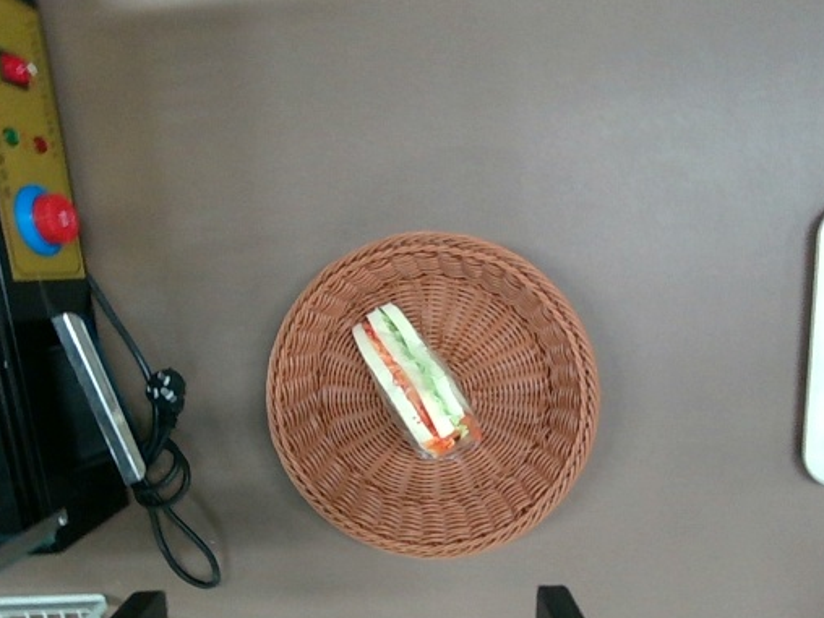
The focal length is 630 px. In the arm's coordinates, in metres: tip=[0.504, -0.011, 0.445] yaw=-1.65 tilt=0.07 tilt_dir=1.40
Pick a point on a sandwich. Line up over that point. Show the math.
Sandwich: pixel (417, 381)
Where the gripper would land: (447, 379)
Gap right in the picture ~ -0.024 m
Gap up in the picture ~ -0.002 m
Picture right, in the arm's axes = (cos(yaw), sin(yaw)) = (cos(-1.65), sin(-1.65)) = (-0.079, -0.997)
Picture up, in the arm's axes = (-sin(yaw), cos(yaw)) = (0.997, -0.079)
Move = gap right * picture right + gap up * picture up = -0.024 * (-0.079, -0.997) + (-0.002) * (0.997, -0.079) = (0.000, 0.024) m
Goal = tip + move = (0.504, -0.011) + (0.000, 0.024) = (0.504, 0.013) m
Distance to move = sqrt(0.000**2 + 0.024**2) = 0.024 m
Lined up before moving (within 0.02 m)? 0.024 >= 0.02, so no
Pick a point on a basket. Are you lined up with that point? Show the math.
Basket: pixel (536, 458)
Where the gripper would land: (447, 379)
Gap right in the picture ~ 0.080 m
Gap up in the picture ~ -0.085 m
Picture right, in the arm's axes = (cos(yaw), sin(yaw)) = (cos(-1.65), sin(-1.65)) = (-0.079, -0.997)
Picture up, in the arm's axes = (-sin(yaw), cos(yaw)) = (0.997, -0.079)
Move = gap right * picture right + gap up * picture up = 0.080 * (-0.079, -0.997) + (-0.085) * (0.997, -0.079) = (-0.091, -0.073) m
Goal = tip + move = (0.504, -0.011) + (-0.091, -0.073) = (0.413, -0.084) m
Distance to move = sqrt((-0.091)**2 + (-0.073)**2) = 0.117 m
Lined up (within 0.02 m)? 0.117 >= 0.02, so no
